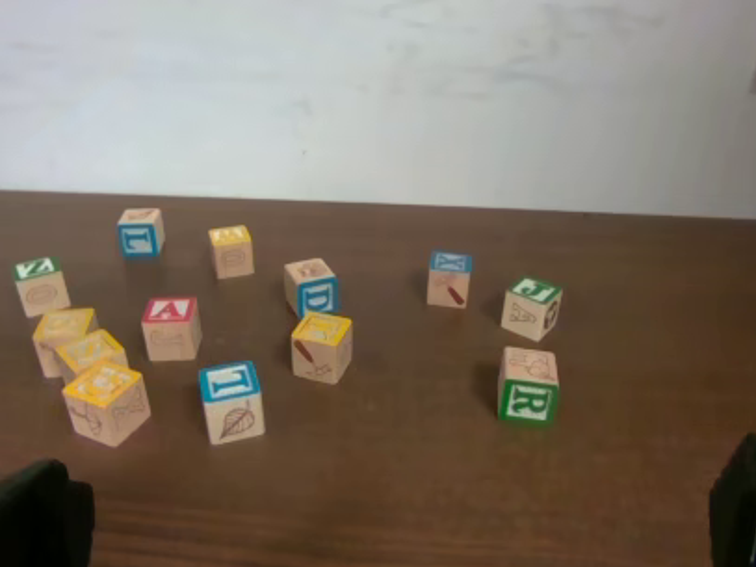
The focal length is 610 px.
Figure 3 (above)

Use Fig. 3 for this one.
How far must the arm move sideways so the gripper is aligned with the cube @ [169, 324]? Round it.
13 cm left
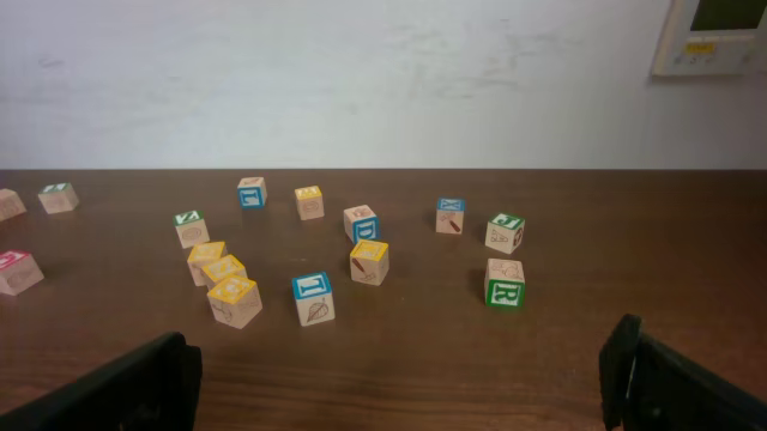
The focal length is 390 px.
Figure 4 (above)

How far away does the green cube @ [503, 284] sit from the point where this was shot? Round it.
Around 34 cm
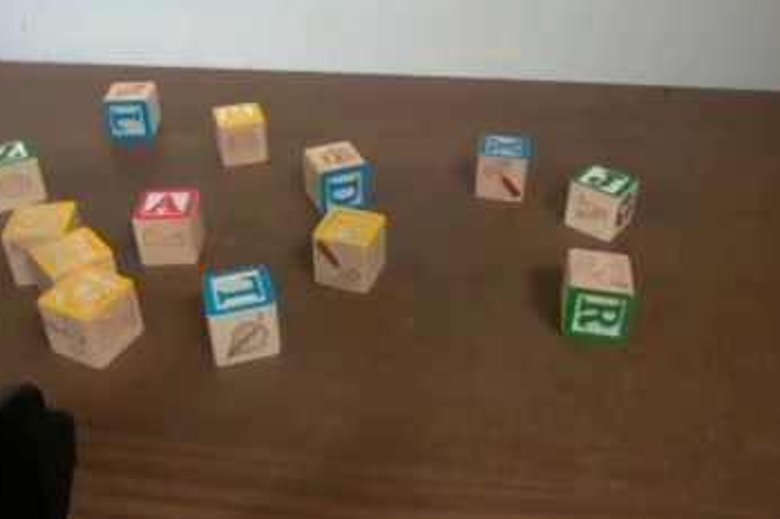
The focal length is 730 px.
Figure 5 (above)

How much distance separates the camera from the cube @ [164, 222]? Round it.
Around 38 cm
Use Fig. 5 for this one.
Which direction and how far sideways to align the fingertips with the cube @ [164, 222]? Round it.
13 cm left
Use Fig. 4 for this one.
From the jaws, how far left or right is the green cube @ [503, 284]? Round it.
11 cm right
